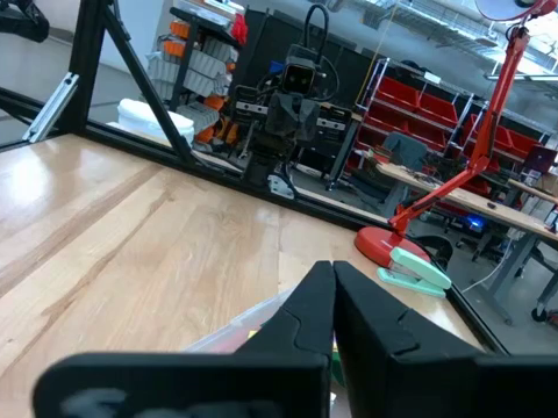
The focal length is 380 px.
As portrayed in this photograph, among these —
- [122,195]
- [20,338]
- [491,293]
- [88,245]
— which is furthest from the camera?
[491,293]

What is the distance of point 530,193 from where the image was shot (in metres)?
3.438

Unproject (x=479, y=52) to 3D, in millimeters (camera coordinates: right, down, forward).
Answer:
(2495, -1942, 4567)

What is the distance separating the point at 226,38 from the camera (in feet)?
8.536

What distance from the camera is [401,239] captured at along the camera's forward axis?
0.721 m

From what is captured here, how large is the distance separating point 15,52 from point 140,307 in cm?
478.0

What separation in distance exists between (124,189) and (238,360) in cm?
58.5

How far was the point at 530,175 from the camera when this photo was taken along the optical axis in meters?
4.004

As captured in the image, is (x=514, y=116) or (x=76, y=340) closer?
(x=76, y=340)

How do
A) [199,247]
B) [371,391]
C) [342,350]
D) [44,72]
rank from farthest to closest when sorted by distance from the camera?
1. [44,72]
2. [199,247]
3. [342,350]
4. [371,391]

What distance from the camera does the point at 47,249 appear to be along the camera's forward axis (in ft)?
1.248

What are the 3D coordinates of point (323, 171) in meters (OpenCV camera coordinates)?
(0.564, -0.468, 4.692)

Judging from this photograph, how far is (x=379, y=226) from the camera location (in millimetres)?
821

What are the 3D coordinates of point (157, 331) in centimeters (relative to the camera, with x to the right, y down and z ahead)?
(-10.6, 10.7, 33.1)

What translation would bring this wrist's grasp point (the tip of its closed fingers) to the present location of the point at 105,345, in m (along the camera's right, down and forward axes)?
(-0.151, 0.088, 0.189)

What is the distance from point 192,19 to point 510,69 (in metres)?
2.228

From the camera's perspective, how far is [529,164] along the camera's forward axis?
4.055 meters

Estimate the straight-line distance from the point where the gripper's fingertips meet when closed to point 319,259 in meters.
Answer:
0.487

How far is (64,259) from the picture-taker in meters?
0.375

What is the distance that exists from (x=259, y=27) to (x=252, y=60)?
283 millimetres

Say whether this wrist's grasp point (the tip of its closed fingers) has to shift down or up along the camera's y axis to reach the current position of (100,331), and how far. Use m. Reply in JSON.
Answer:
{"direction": "down", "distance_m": 0.080}

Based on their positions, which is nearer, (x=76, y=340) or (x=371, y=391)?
(x=371, y=391)

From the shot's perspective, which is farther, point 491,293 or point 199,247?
point 491,293

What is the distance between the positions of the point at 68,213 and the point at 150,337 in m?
0.220

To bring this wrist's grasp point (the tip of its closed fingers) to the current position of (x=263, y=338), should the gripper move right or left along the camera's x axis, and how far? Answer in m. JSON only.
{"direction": "left", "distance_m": 0.017}

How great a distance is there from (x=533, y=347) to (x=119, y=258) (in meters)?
3.016

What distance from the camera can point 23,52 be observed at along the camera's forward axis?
405.0 centimetres
